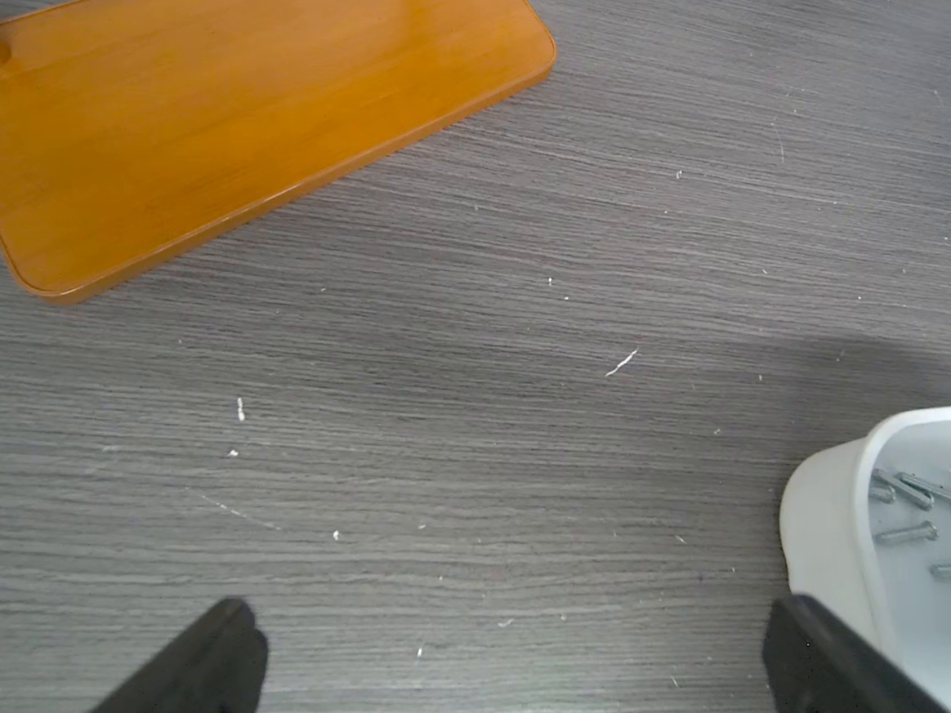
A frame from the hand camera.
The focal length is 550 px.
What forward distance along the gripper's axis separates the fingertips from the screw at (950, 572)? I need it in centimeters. 14.2
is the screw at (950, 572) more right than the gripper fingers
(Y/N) Y
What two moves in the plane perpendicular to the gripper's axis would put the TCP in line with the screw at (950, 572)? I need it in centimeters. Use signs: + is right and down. 24.0, 15.6
